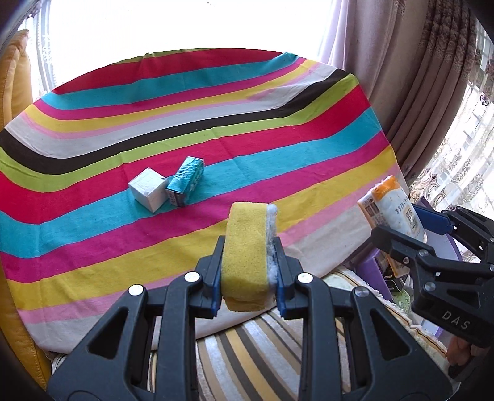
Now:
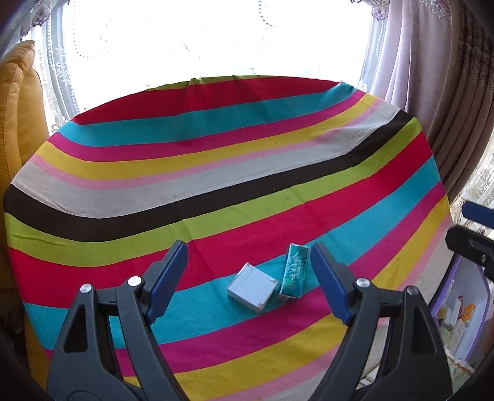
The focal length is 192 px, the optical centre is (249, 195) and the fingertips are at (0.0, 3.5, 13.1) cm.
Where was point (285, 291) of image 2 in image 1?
[171, 186]
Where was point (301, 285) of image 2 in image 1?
[186, 184]
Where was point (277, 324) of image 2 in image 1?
[167, 225]
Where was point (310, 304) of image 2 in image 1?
[201, 211]
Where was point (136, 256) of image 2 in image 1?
[81, 179]
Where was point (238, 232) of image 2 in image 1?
[157, 157]
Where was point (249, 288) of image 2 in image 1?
[143, 183]
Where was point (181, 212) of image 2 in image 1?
[121, 148]
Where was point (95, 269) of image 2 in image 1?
[52, 193]
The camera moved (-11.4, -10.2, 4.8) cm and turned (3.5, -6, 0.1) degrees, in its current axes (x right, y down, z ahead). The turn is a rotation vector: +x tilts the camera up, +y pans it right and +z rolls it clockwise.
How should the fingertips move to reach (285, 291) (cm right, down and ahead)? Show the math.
In image 1: (171, 186)
Lens distortion: too large to triangulate
Estimated depth ~ 19.1 cm
Right of the camera ~ 4.1 cm
Down from the camera ~ 10.6 cm
From the fingertips = (right, down, depth) - fingertips = (4.1, 10.6, 19.1) - (0.0, 3.5, 13.1) = (4.1, 7.1, 6.0) cm
Would the fingertips close on that exact spot? no
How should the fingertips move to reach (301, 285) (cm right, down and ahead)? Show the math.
In image 1: (186, 184)
Lens distortion: too large to triangulate
Estimated depth ~ 19.5 cm
Right of the camera ~ 5.9 cm
Down from the camera ~ 10.3 cm
From the fingertips = (right, down, depth) - fingertips = (5.9, 10.3, 19.5) - (0.0, 3.5, 13.1) = (5.9, 6.8, 6.4) cm
Would the fingertips close on that exact spot? no
